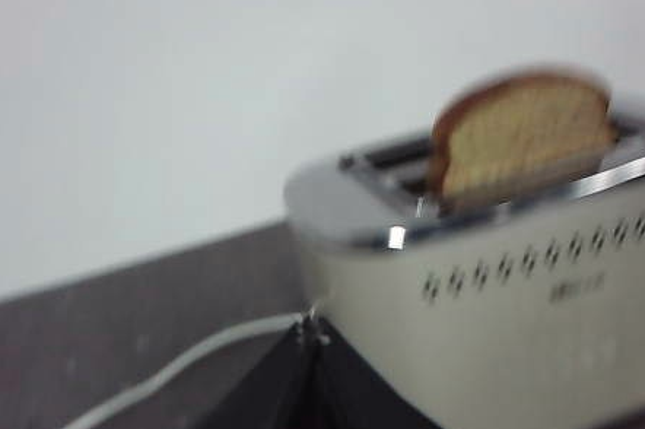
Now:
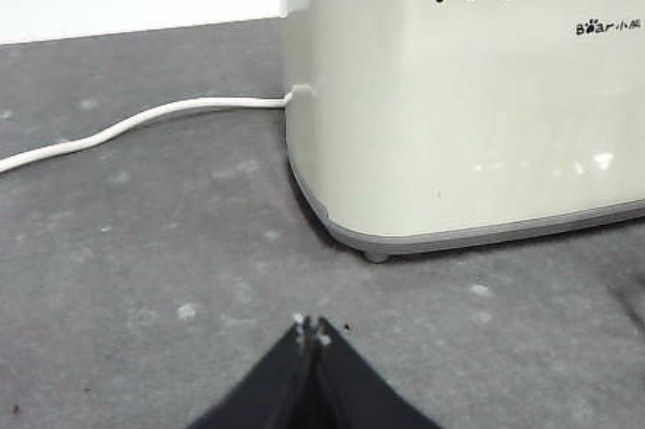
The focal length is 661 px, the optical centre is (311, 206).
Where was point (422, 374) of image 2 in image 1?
out of view
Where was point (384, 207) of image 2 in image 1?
out of view
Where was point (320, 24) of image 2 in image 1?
[339, 316]
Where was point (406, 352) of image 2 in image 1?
out of view
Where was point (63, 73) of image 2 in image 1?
[115, 309]
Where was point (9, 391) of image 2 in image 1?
out of view
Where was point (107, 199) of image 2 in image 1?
out of view
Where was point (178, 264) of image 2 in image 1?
out of view
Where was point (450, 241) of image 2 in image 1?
out of view
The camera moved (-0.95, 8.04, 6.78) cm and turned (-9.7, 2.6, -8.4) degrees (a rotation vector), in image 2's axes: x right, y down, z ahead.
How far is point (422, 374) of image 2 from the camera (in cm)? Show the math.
Same point in image 1: out of view, so can't triangulate
Estimated depth ≈ 28.4 cm
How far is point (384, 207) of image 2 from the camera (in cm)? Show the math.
Same point in image 1: out of view, so can't triangulate
Estimated depth ≈ 32.3 cm
